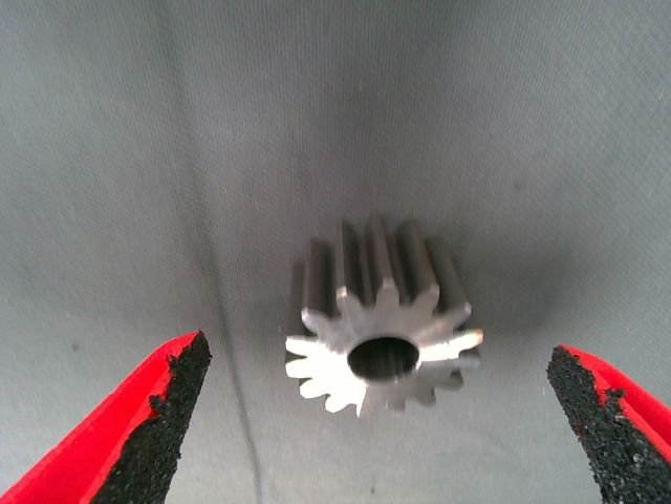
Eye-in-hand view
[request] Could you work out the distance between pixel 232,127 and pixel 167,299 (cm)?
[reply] 5.0 cm
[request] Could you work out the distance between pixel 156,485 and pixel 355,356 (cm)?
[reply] 4.3 cm
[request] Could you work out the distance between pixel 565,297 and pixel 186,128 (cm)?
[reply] 10.2 cm
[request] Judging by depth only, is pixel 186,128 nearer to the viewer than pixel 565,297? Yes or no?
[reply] Yes
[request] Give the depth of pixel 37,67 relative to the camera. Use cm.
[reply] 7.1 cm
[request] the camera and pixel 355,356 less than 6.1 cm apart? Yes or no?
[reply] No
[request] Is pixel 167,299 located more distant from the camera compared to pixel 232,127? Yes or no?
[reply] Yes
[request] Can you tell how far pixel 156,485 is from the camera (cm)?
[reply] 7.0 cm
